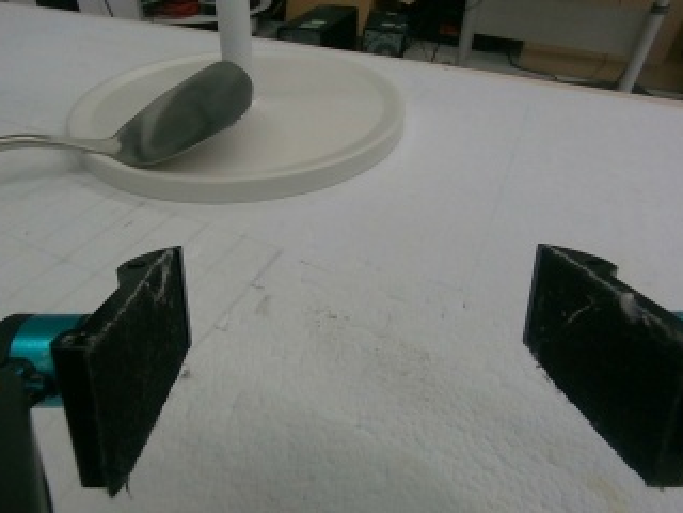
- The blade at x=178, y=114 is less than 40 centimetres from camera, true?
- yes
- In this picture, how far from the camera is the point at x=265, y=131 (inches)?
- The point at x=265, y=131 sits about 10.1 inches away.
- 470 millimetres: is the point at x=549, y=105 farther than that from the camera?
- no
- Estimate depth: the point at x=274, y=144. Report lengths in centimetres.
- The depth is 24.5 centimetres.
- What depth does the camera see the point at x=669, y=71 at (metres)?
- Approximately 1.977 metres.
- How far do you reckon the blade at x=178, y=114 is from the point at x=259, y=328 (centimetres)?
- They're about 12.0 centimetres apart.
